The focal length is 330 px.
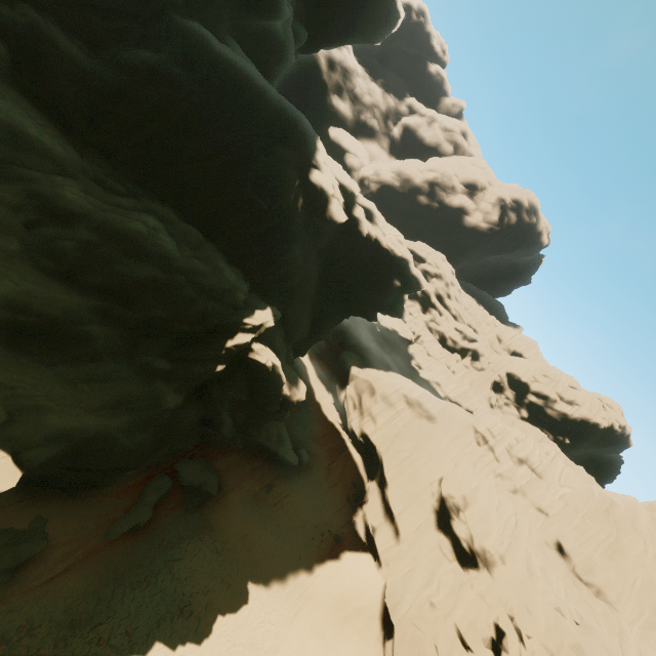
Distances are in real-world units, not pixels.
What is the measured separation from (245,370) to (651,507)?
128 ft

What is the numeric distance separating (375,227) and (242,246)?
1242cm

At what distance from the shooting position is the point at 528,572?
75.8 feet

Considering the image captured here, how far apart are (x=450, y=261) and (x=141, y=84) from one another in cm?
6765

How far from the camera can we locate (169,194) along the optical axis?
18.9 metres

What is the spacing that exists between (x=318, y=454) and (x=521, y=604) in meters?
18.6

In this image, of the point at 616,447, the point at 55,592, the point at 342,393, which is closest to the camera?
the point at 55,592

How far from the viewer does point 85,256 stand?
42.8 ft

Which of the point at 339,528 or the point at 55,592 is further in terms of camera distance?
the point at 339,528

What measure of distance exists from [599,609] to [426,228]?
210 feet

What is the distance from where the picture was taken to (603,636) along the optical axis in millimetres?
19625

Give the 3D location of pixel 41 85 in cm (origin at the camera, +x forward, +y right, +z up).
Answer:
(1503, -1313, 1111)

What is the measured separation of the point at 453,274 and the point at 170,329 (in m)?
56.3

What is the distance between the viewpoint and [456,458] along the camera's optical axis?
1284 inches

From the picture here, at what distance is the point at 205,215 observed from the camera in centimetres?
2050

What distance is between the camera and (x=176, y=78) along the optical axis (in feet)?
55.4

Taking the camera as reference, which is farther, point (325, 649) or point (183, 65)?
point (325, 649)

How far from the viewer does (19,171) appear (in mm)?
12578

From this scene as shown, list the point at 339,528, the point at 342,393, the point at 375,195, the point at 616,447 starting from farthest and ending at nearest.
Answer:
the point at 375,195
the point at 616,447
the point at 342,393
the point at 339,528

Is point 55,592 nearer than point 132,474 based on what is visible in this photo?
Yes

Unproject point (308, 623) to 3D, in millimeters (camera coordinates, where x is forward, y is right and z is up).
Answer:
(21047, -1283, -18975)

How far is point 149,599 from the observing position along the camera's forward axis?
1625cm

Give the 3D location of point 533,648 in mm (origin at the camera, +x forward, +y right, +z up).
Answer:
(18359, 11503, -17929)
